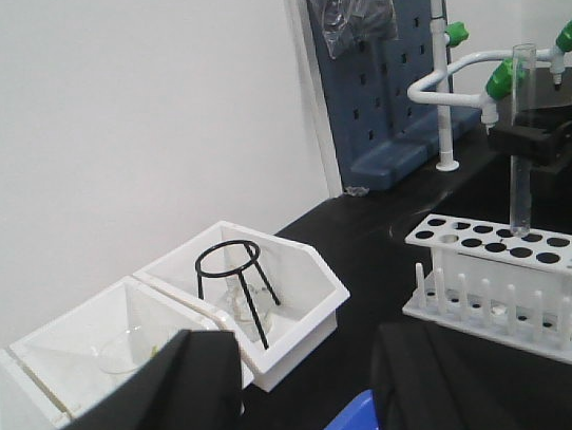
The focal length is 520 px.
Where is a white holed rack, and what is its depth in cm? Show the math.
Position in the image: (502, 287)
Edges: (497, 341), (516, 238)
Size in the image = √((516 − 497)² + (341 − 238)²) = 105 px
Actual size ≈ 12.0 cm
Distance = focal length × actual size / size in the image = 520 × 12.0 / 105 = 59.4 cm
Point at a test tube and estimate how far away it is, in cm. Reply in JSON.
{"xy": [523, 76], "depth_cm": 54.4}
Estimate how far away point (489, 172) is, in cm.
102.9
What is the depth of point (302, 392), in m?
0.595
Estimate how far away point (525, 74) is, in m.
0.544
